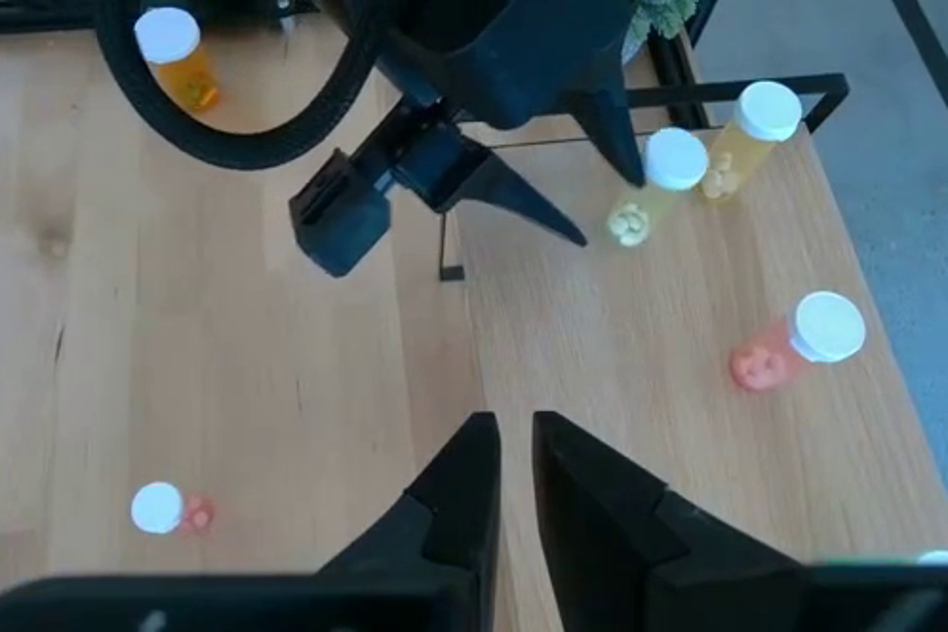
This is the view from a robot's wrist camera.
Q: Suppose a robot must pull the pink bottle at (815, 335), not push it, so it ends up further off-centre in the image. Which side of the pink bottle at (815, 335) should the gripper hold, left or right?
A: Right
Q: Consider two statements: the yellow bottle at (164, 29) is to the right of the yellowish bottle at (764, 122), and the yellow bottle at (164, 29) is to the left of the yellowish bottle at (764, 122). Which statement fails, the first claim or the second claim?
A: The first claim
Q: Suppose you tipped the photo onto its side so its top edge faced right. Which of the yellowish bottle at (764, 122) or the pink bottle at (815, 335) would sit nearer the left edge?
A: The pink bottle
